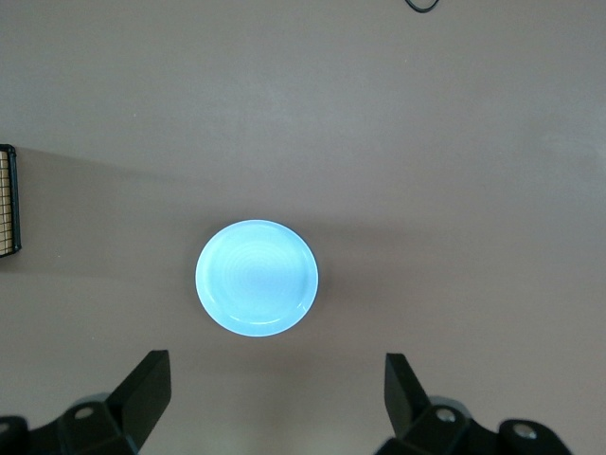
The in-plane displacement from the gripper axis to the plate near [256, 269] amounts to 6.2 cm to the left and 5.0 cm down.
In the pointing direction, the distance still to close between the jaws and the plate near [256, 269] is 40.4 cm.
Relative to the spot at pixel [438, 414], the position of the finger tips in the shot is higher.
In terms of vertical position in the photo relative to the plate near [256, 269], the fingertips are further down.
